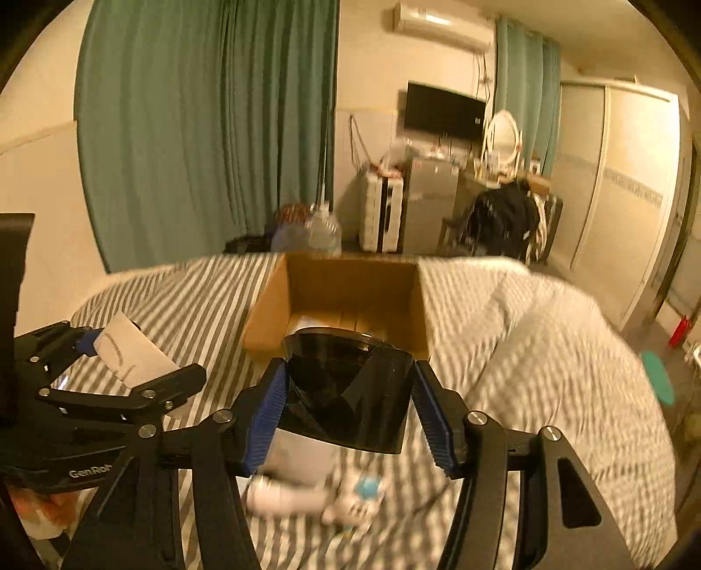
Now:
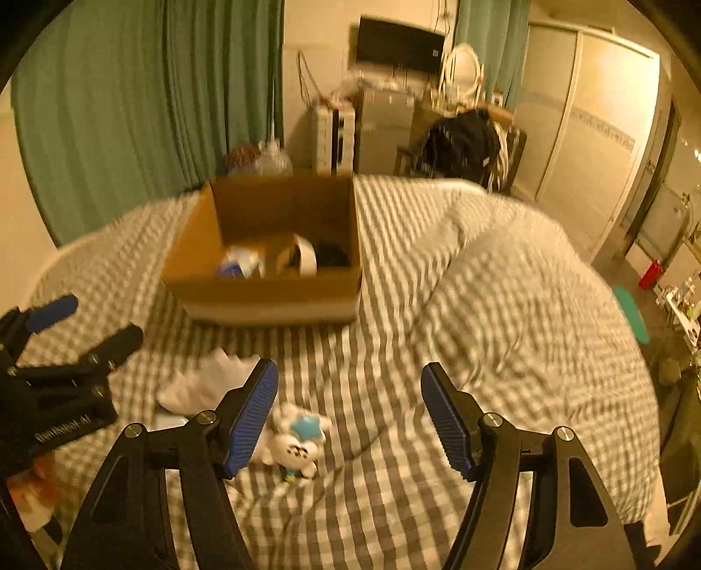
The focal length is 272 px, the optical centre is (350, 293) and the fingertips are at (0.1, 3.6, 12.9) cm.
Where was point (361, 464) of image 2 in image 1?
[417, 521]
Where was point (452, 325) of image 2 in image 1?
[498, 405]
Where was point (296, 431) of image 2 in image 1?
[357, 494]
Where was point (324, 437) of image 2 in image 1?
[381, 497]
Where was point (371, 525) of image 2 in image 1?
out of view
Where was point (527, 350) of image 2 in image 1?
[560, 424]
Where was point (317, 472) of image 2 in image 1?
[371, 527]
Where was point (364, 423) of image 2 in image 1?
[419, 487]
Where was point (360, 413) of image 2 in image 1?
[415, 479]
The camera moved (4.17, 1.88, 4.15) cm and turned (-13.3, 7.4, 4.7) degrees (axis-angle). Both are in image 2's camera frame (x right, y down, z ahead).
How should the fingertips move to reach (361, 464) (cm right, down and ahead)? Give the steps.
Match in image 1: (417, 521)
Lens distortion: too large to triangulate
Estimated depth ≈ 18.8 cm
Right of the camera ≈ 0.9 cm
Down from the camera ≈ 13.8 cm
Offset = (right, down, depth) − fingertips = (0.9, 13.8, 18.8) − (0.1, 3.6, 12.9) = (0.8, 10.2, 5.9) cm
Would closing now pinch that exact spot? no
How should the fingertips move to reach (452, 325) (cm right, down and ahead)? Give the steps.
Match in image 1: (498, 405)
Lens distortion: too large to triangulate
Estimated depth ≈ 29.1 cm
Right of the camera ≈ 11.6 cm
Down from the camera ≈ 3.6 cm
Offset = (right, down, depth) − fingertips = (11.6, 3.6, 29.1) − (0.1, 3.6, 12.9) = (11.5, 0.0, 16.2) cm
Would closing now pinch that exact spot? no
